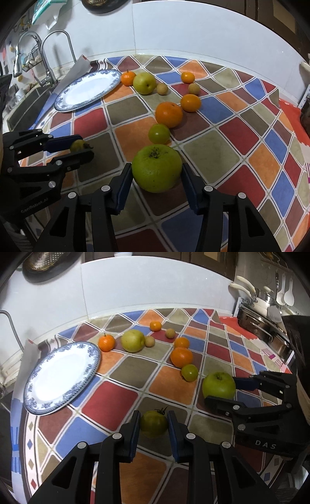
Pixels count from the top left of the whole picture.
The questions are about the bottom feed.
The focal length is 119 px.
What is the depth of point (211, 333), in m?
0.340
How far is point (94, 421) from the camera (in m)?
0.145
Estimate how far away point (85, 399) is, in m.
0.168
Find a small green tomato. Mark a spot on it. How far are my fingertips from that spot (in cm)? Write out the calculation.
Where the fingertips would meet: at (153, 414), depth ≈ 13.1 cm
Small green tomato: at (154, 423), depth ≈ 10.3 cm
Ahead = object depth − fingertip depth = 10.3 − 13.1 = -2.8 cm
Right of the fingertips ≈ 0.0 cm
Down from the fingertips ≈ 0.1 cm
Total distance = √(ahead² + right² + down²) = √((-2.8)² + 0.0² + 0.1²) = 2.8 cm
